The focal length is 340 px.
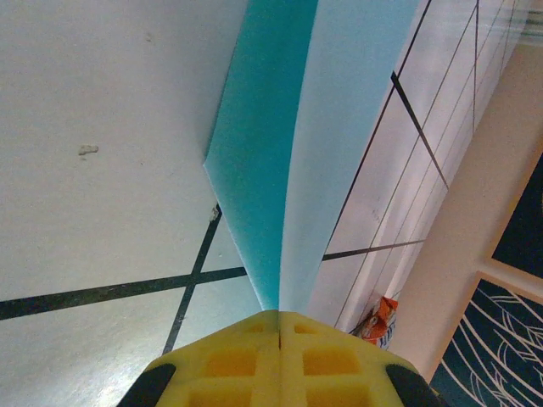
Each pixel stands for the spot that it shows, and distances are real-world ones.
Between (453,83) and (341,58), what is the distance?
8.96 inches

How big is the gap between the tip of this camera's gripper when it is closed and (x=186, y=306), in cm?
2.8

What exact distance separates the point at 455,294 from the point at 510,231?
0.15 metres

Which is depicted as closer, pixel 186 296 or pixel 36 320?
pixel 36 320

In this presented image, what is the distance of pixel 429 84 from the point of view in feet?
0.74

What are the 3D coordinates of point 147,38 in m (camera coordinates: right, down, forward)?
(-0.022, -0.030, 0.060)

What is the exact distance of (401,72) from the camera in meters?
0.17

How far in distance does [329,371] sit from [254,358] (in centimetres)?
1.7

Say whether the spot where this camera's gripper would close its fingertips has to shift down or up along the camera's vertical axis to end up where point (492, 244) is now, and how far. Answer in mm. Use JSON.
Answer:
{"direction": "down", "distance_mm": 38}

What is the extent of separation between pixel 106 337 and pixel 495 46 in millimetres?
486

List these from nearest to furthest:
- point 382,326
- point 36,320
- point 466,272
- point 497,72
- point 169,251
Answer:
point 36,320
point 169,251
point 382,326
point 497,72
point 466,272

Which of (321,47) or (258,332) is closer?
(258,332)

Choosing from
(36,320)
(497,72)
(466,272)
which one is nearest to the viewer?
(36,320)

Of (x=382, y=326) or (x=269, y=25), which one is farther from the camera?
(x=382, y=326)

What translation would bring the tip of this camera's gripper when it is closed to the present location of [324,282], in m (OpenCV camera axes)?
(0.032, 0.014, 0.114)

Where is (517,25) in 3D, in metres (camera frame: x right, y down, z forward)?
(0.350, -0.256, 0.472)

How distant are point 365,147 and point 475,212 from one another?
0.56m

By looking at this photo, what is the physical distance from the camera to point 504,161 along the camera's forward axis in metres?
0.61

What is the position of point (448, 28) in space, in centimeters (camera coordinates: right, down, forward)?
(11.3, -11.2, 21.1)

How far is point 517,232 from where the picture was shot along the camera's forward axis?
595 mm

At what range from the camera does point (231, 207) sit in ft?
0.29

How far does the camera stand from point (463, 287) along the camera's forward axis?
628 mm

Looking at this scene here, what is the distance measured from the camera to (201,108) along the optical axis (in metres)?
0.08

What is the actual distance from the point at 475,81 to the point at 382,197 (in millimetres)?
240

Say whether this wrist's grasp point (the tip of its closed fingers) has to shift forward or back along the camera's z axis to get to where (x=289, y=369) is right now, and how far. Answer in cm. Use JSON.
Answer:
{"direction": "back", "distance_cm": 3.2}

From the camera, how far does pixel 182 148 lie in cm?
7.7

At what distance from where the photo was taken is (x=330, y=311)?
0.25 metres
